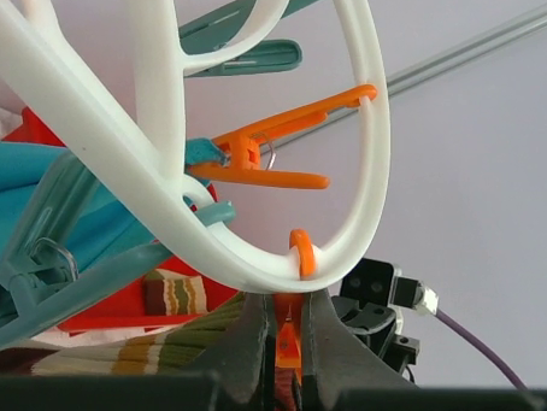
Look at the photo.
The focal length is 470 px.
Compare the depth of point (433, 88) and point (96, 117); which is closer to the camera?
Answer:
That would be point (96, 117).
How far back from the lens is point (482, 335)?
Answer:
The depth is 76 centimetres.
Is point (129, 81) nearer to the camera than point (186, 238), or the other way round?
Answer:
The closer one is point (186, 238).
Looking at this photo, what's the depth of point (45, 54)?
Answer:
Point (45, 54) sits about 8 centimetres away.
